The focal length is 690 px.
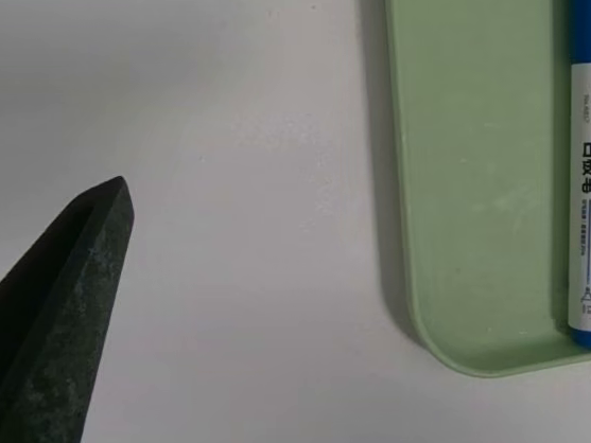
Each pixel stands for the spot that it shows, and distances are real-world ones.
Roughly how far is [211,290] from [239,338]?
0.020 metres

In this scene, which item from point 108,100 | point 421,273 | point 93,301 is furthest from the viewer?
point 421,273

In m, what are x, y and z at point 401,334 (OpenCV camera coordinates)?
(0.040, 0.043, 0.256)

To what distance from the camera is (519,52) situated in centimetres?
24.5

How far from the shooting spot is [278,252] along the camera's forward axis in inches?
9.61

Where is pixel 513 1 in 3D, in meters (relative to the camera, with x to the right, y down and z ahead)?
(0.078, -0.079, 0.242)

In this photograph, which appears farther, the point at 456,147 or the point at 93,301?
the point at 456,147

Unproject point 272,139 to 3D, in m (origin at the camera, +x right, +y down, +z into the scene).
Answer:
(-0.008, -0.028, 0.238)

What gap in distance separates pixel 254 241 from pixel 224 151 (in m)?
0.033

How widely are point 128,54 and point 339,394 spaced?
5.58 inches

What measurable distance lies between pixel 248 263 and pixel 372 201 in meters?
0.050

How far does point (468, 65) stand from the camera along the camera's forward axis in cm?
24.2

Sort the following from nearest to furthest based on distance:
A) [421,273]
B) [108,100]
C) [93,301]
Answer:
1. [93,301]
2. [108,100]
3. [421,273]

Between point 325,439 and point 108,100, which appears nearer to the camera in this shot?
point 108,100

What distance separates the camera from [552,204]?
25.6 cm

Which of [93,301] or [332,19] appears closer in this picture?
[93,301]

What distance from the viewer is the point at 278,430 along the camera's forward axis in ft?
0.834

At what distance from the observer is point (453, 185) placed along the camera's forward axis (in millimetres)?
248

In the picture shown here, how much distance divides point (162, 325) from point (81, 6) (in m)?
0.109

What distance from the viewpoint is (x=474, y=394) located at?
26.5 cm

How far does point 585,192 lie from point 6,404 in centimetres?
21.9

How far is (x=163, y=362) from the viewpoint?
0.243m

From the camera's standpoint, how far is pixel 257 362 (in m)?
0.249
